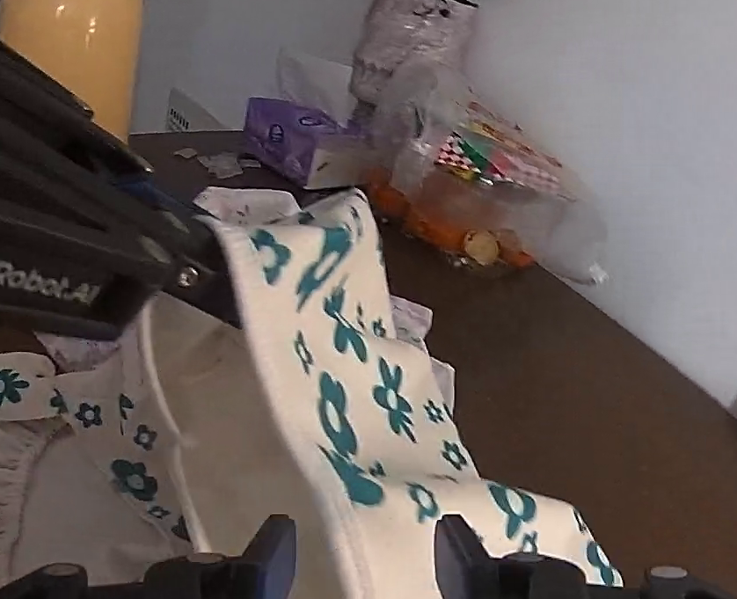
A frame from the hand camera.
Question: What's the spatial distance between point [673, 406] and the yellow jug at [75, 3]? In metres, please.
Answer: 0.610 m

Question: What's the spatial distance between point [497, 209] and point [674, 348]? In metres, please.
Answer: 0.223 m

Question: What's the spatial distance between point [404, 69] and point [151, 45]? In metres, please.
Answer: 1.268 m

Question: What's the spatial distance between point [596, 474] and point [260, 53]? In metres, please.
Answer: 1.009 m

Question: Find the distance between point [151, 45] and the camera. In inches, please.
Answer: 64.6 in

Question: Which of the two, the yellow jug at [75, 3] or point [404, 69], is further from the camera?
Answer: point [404, 69]

